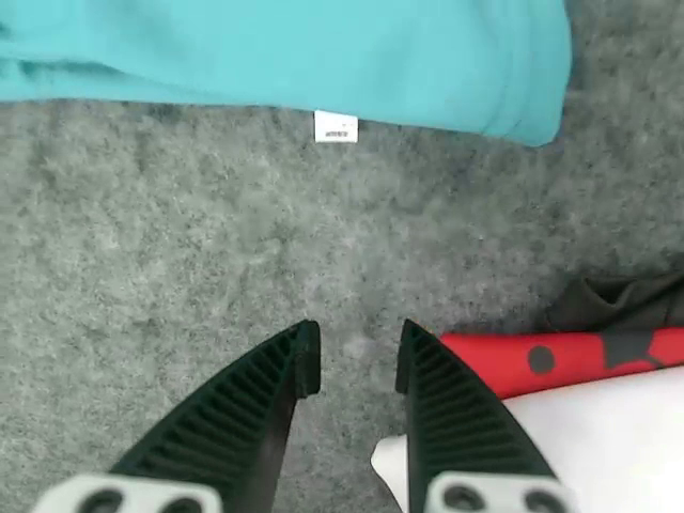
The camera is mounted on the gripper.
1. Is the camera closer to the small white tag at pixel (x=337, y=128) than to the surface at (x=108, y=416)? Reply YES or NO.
YES
